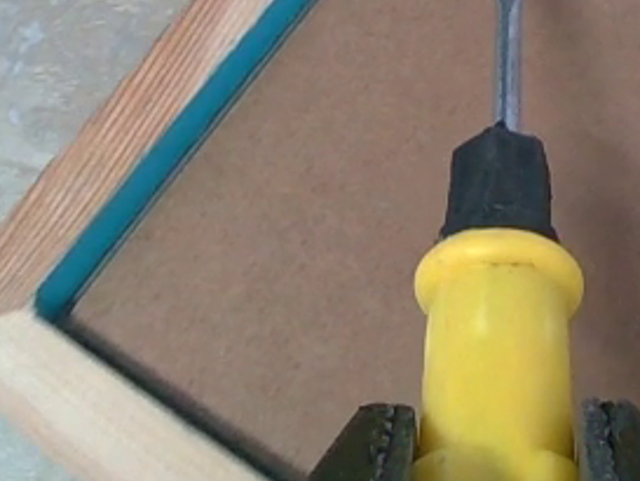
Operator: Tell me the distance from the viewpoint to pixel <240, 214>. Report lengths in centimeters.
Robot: 16 cm
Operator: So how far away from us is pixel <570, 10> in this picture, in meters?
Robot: 0.16 m
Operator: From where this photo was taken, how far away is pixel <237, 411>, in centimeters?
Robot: 15 cm
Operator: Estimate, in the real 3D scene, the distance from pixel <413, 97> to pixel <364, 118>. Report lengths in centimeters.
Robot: 1 cm
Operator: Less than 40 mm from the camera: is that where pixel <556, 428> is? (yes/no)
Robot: no
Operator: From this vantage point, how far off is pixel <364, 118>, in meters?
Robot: 0.16 m
